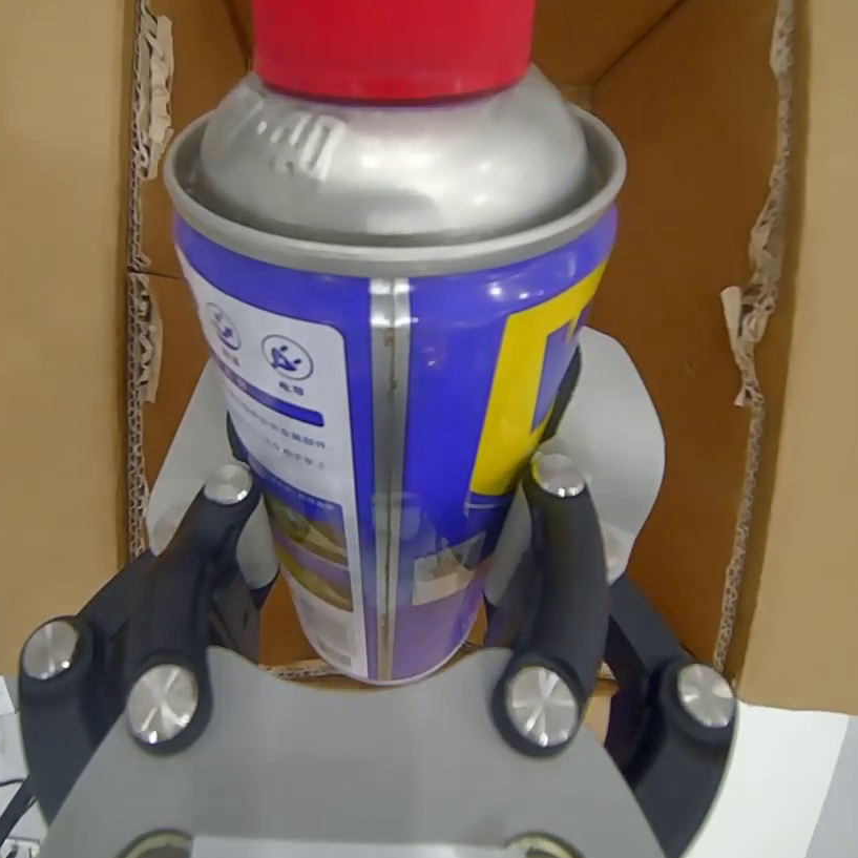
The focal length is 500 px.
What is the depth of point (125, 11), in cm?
15.3
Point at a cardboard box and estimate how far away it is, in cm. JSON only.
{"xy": [829, 90], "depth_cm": 16.3}
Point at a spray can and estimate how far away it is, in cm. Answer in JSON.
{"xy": [395, 229], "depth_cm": 5.5}
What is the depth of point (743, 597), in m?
0.184
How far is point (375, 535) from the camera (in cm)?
8.5
